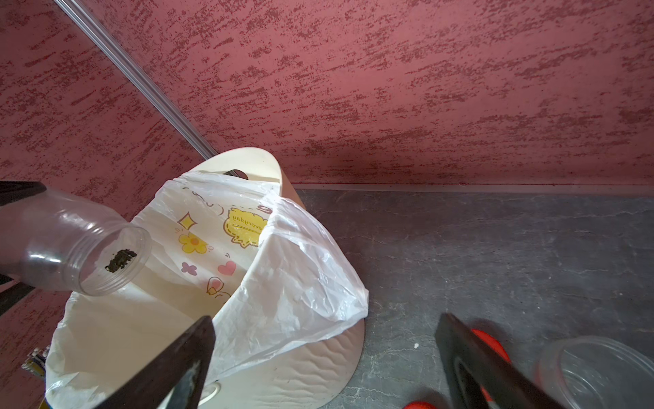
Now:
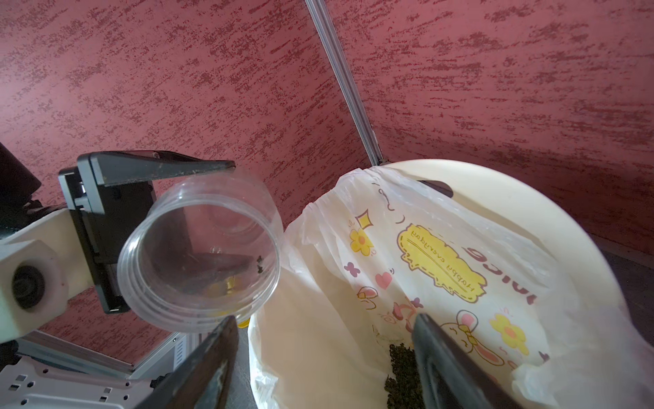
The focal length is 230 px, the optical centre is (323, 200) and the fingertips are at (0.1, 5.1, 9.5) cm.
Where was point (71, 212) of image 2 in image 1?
out of view
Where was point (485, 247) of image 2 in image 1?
[262, 200]
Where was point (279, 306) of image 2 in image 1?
[92, 325]
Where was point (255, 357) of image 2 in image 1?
[55, 373]
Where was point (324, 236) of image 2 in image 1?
[151, 251]
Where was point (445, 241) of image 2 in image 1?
[251, 211]
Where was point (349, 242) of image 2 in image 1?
[180, 247]
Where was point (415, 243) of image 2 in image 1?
[239, 224]
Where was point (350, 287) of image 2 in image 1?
[196, 287]
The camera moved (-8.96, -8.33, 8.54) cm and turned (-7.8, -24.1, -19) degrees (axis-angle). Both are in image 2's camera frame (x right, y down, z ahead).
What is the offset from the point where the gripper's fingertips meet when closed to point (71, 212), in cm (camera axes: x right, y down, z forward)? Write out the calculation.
In image 1: out of view, so can't triangulate
Depth by eye ≈ 15.3 cm
Right of the camera = (x - centre x) · depth / focal length = (71 - 323) · 15.3 / 230 = -16.8 cm
Down from the camera = (y - centre y) · depth / focal length = (212 - 200) · 15.3 / 230 = 0.8 cm
From the fingertips = (right, down, depth) - fingertips = (-16.8, 0.8, 15.3) - (0.1, 5.1, 9.5) = (-16.9, -4.3, 5.8) cm
Between the fingers? no
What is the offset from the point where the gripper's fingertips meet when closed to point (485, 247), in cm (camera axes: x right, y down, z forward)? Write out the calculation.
In image 1: (262, 200)
Lens distortion: small
With the camera's turn undone = (262, 200) rotated by (7.8, 24.1, 19) degrees = (367, 165)
Shift in x = 367 - 485 = -118 px
Pixels from centre = 367 - 323 = 44 px
Depth = (focal length · move right - pixels from centre · move ahead) / shift = (230 · (-8.96) - 44 · 8.54) / (-118) = (-2060.8 - 375.76) / (-118) = -2436.56 / (-118) = 20.6 cm
Right of the camera ≈ 14.6 cm
Down from the camera ≈ 4.0 cm
From the fingertips = (right, down, depth) - fingertips = (14.6, 4.0, 20.6) - (0.1, 5.1, 9.5) = (14.5, -1.1, 11.1) cm
Between the fingers? no
